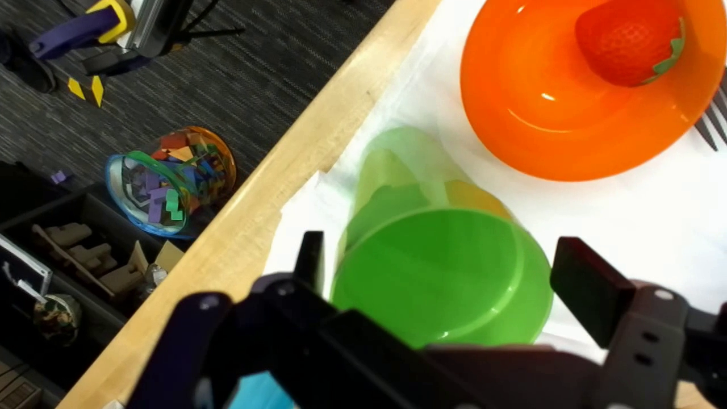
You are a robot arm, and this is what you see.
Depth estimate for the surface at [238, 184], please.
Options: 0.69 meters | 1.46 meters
1.46 meters
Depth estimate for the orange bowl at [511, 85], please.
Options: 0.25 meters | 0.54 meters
0.25 meters
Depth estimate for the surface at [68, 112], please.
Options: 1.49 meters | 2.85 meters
1.49 meters
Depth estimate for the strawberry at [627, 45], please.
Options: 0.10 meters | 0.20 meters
0.20 meters
